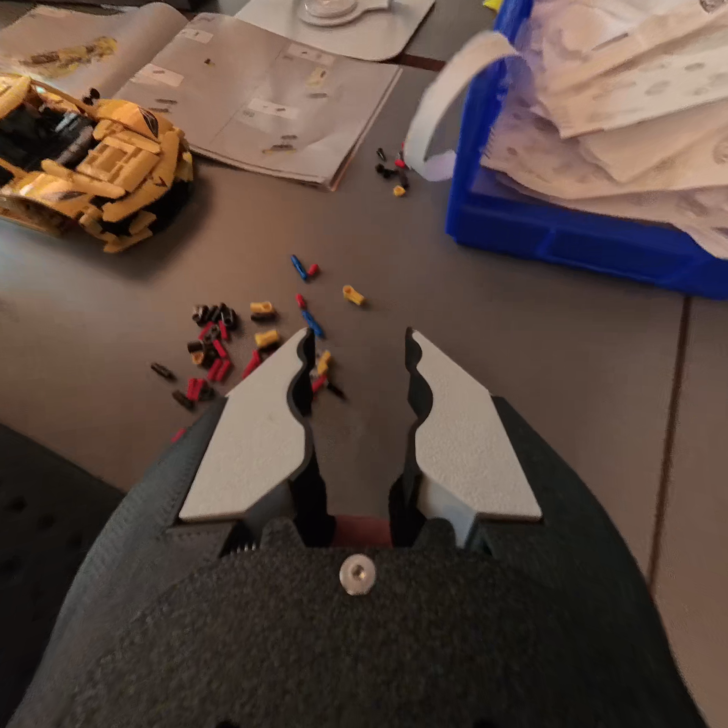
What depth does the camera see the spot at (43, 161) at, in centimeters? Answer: About 23 centimeters.
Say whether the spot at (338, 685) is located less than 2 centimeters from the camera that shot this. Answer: No.
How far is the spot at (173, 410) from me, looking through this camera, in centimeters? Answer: About 20 centimeters.
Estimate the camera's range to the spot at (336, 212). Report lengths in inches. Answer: About 10 inches.
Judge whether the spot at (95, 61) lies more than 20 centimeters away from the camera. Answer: Yes.
